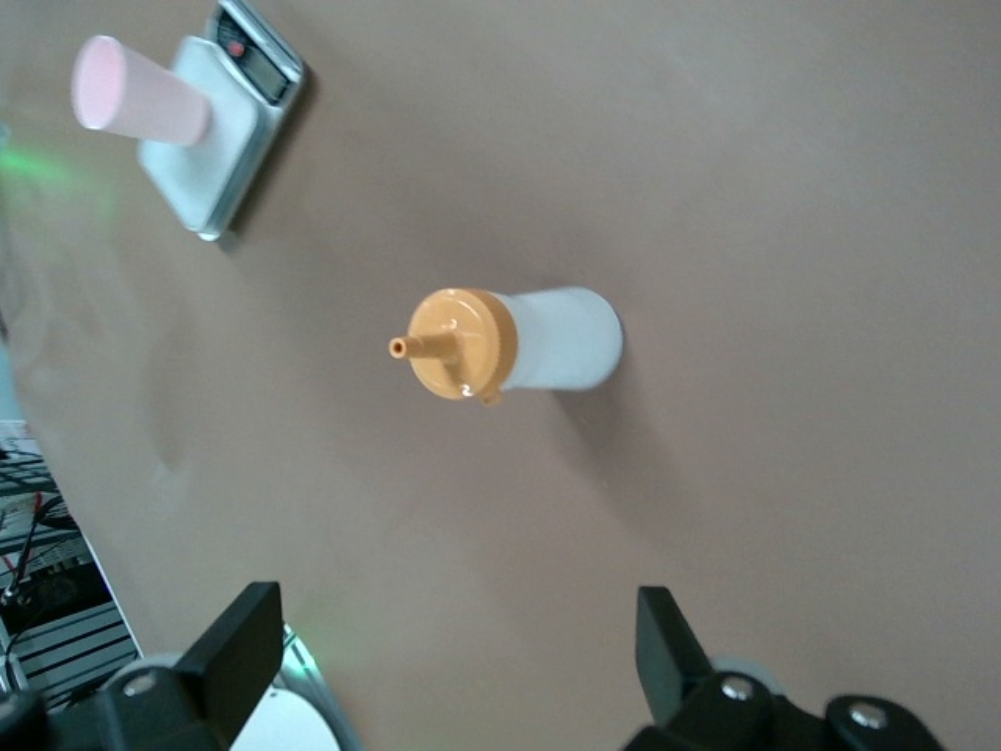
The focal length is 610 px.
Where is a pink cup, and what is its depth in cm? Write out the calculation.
Pixel: (127, 94)
Edges: (134, 137), (148, 60)
Span in pixels = sqrt((148 - 134)**2 + (137 - 60)**2) = 78 px
Real span ~ 6.5 cm
Distance from the camera = focal length * real span / span in pixels = 610 * 6.5 / 78 = 50.8 cm
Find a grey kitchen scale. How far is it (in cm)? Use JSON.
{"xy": [247, 71], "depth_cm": 56.3}
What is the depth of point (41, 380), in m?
0.847
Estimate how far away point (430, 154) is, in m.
0.486
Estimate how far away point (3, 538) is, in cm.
140.3
